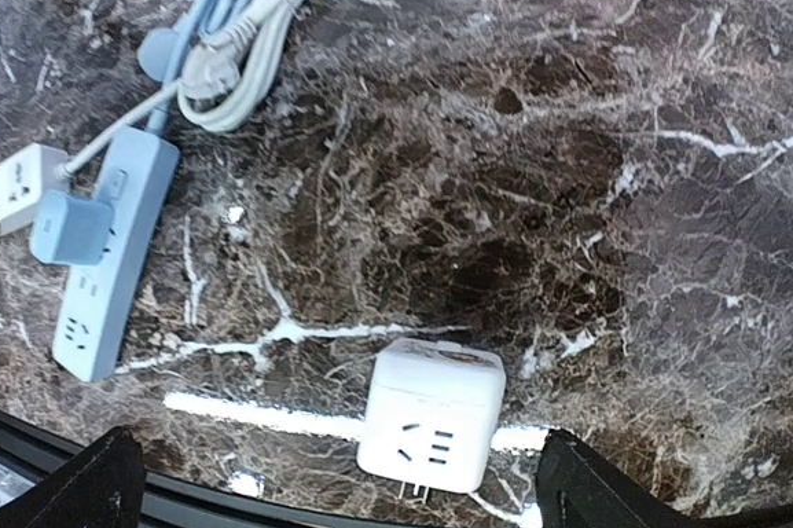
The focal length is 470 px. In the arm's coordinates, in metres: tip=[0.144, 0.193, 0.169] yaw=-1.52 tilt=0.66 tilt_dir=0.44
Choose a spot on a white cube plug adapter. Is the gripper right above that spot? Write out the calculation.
White cube plug adapter: pixel (437, 391)
Going straight down, the gripper lands at: (410, 385)
Gap right in the picture ≈ 0.012 m
Gap up in the picture ≈ -0.003 m
Picture right, in the arm's axes = (cos(yaw), sin(yaw)) = (cos(-1.52), sin(-1.52)) = (0.051, -0.999)
Picture up, in the arm's axes = (-sin(yaw), cos(yaw)) = (0.999, 0.051)
Move = gap right × picture right + gap up × picture up = 0.012 × (0.051, -0.999) + (-0.003) × (0.999, 0.051) = (-0.002, -0.012) m
New position = tip + move = (0.144, 0.193) + (-0.002, -0.012) = (0.142, 0.181) m
Length of the move = √((-0.002)² + (-0.012)²) = 0.012 m
Lined up (within 0.02 m)? 0.012 < 0.02, so yes
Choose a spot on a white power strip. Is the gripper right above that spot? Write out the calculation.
White power strip: pixel (6, 194)
Going straight down, the gripper lands at: (410, 385)
Gap right in the picture ≈ -0.321 m
Gap up in the picture ≈ 0.111 m
Picture right, in the arm's axes = (cos(yaw), sin(yaw)) = (cos(-1.52), sin(-1.52)) = (0.051, -0.999)
Picture up, in the arm's axes = (-sin(yaw), cos(yaw)) = (0.999, 0.051)
Move = gap right × picture right + gap up × picture up = -0.321 × (0.051, -0.999) + 0.111 × (0.999, 0.051) = (0.095, 0.326) m
New position = tip + move = (0.144, 0.193) + (0.095, 0.326) = (0.239, 0.519) m
Length of the move = √(0.095² + 0.326²) = 0.340 m
Lined up (within 0.02 m)? 0.340 ≥ 0.02, so no
